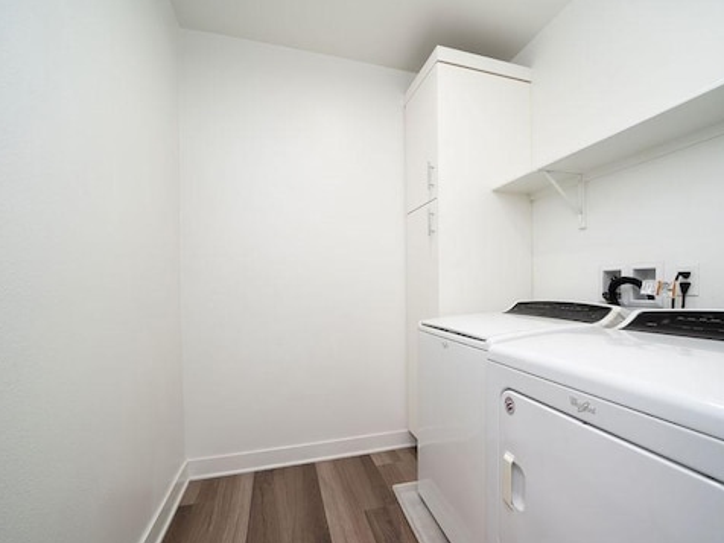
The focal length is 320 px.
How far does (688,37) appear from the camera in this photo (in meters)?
1.11

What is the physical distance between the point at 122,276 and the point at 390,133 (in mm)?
1707

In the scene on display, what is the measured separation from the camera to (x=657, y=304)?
1.16 m

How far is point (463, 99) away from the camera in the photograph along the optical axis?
1.77 metres

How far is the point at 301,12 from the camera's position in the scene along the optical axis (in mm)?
1856

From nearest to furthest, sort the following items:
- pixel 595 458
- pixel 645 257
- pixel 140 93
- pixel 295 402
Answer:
pixel 595 458 < pixel 645 257 < pixel 140 93 < pixel 295 402

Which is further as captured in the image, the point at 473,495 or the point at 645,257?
the point at 645,257

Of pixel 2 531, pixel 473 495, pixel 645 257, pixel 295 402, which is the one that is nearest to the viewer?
pixel 2 531

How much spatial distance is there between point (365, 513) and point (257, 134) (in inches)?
84.4

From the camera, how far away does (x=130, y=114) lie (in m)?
1.38

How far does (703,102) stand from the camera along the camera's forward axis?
0.90 m

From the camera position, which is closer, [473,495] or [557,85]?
[473,495]

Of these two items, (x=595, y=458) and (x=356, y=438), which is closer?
(x=595, y=458)

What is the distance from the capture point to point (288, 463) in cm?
195

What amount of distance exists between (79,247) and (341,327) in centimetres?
135

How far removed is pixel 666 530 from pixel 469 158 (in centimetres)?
169

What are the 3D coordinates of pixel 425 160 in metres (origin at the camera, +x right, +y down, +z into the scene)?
(0.39, -0.64, 1.90)

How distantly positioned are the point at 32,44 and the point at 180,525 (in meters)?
1.81

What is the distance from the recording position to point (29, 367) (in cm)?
79

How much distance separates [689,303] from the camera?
1.07 m

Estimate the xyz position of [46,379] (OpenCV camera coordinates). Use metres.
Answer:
(-0.74, 0.26, 0.84)

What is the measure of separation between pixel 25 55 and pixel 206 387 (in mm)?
1587

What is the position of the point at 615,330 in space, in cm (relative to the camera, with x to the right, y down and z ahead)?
(85, 20, 97)
